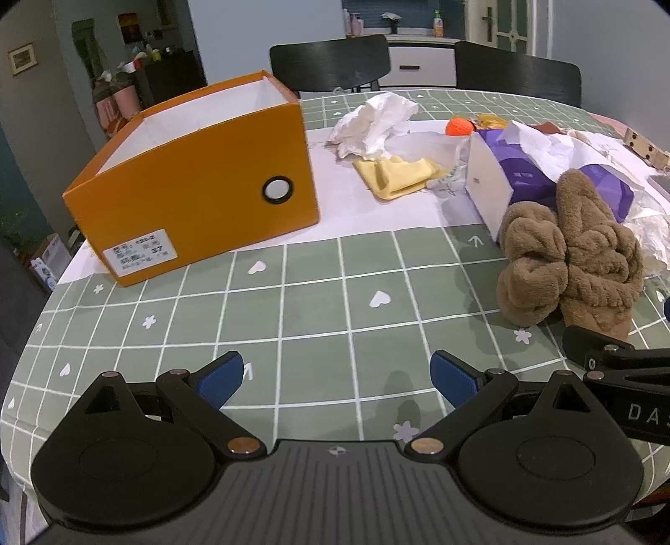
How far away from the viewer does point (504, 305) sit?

about 196 millimeters

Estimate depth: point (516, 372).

about 178 millimeters

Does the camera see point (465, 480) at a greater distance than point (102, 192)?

no

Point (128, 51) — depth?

about 1941 millimeters

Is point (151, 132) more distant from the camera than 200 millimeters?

yes

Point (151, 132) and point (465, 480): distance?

about 544 millimeters

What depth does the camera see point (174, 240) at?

about 259 millimeters

